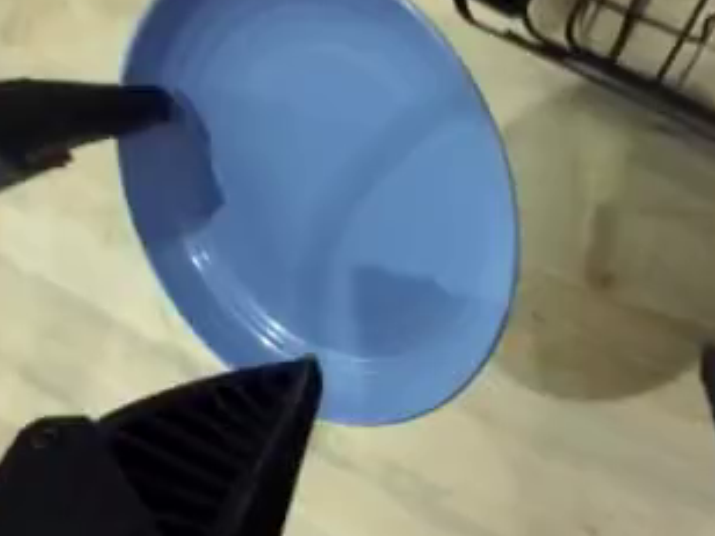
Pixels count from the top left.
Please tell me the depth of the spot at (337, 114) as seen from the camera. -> 30.9 centimeters.
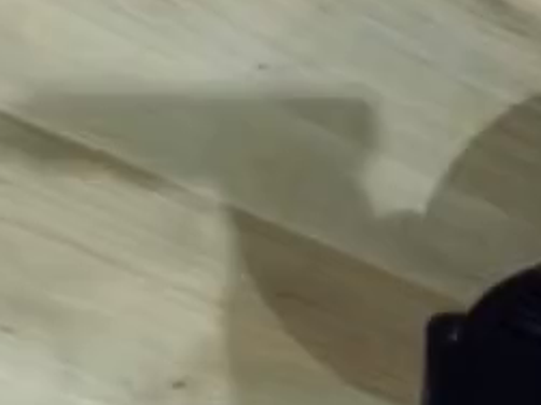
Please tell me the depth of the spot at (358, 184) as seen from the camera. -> 34.0 centimeters.
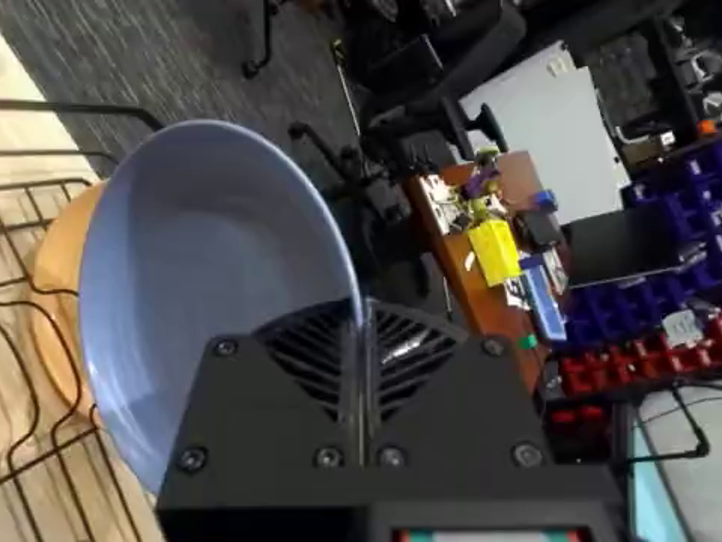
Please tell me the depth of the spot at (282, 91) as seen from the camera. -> 246.2 centimeters.
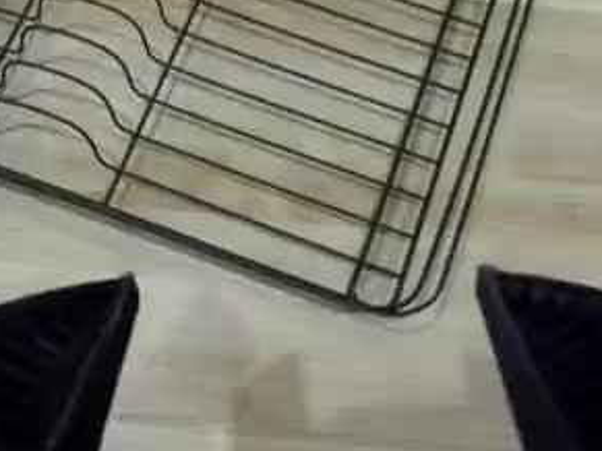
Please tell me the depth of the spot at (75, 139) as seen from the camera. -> 51.2 centimeters.
